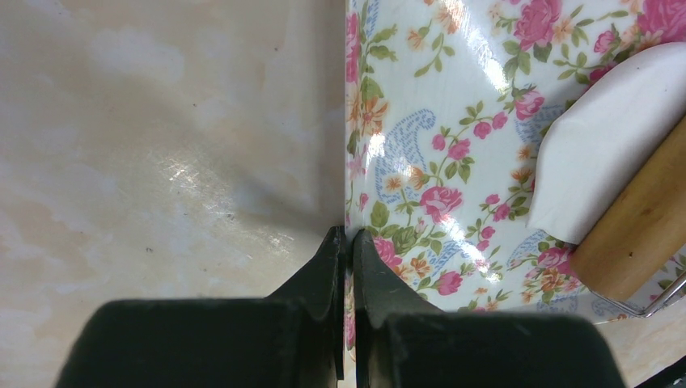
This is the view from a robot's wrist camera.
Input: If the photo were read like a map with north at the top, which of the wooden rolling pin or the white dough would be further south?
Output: the wooden rolling pin
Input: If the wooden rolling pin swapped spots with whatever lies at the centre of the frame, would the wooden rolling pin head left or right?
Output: left
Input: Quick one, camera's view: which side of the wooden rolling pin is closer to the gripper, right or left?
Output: left
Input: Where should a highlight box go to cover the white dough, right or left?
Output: right
